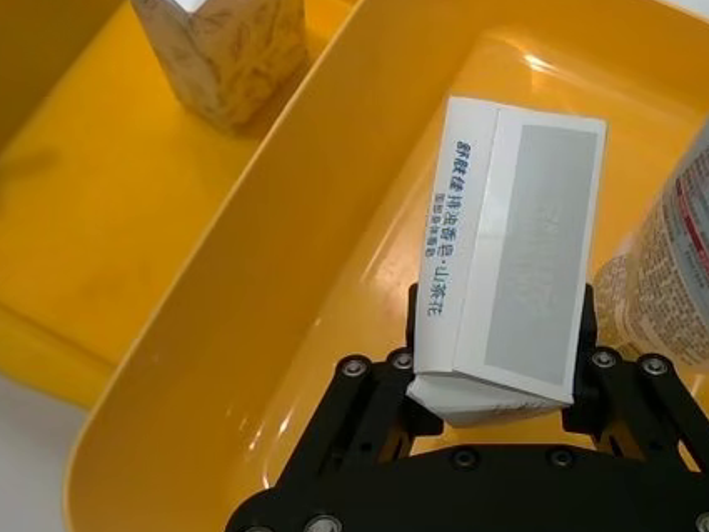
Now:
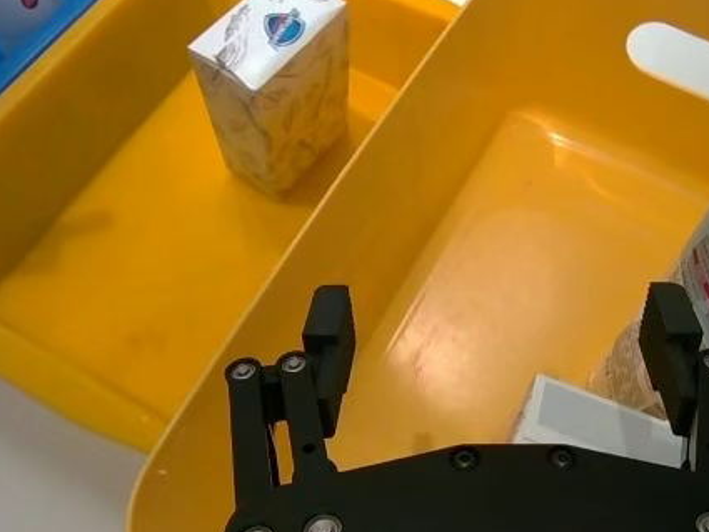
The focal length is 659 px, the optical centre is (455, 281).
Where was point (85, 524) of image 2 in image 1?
[48, 479]
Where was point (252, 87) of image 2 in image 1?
[189, 9]
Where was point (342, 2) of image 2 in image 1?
out of view
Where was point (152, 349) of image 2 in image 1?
[107, 297]
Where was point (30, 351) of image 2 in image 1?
out of view
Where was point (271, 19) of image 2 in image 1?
out of view
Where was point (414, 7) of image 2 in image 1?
out of view
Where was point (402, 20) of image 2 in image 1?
out of view
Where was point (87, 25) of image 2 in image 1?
out of view
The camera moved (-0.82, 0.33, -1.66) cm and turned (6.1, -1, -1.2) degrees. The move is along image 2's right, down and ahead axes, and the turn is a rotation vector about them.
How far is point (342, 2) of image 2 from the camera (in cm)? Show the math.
In image 1: out of view, so can't triangulate
Depth ≈ 26.8 cm
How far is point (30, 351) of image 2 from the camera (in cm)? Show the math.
In image 1: out of view, so can't triangulate
Depth ≈ 24.8 cm
